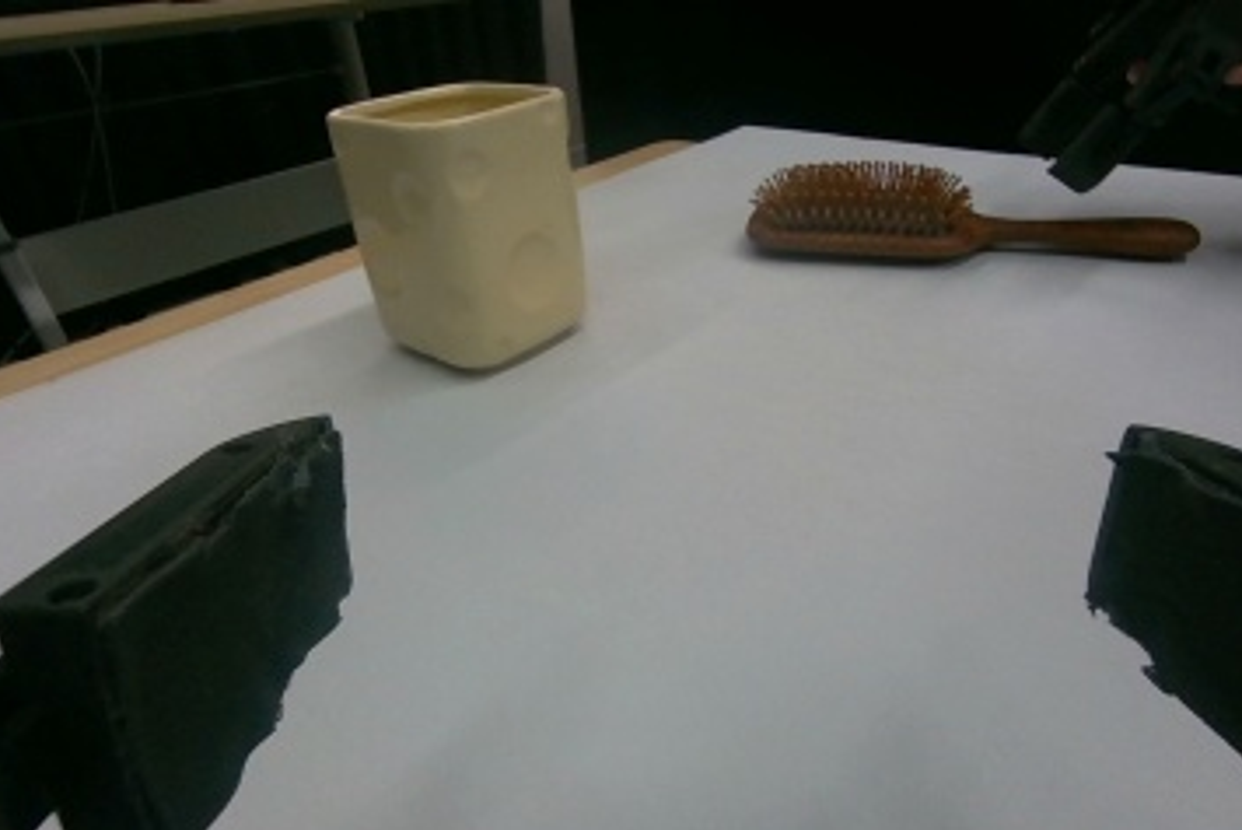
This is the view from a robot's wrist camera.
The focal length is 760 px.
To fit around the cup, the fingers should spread 9.6 cm.
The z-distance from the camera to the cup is 30.3 cm.
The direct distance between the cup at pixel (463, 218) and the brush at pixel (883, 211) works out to 23.3 cm.
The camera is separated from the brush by 41.3 cm.
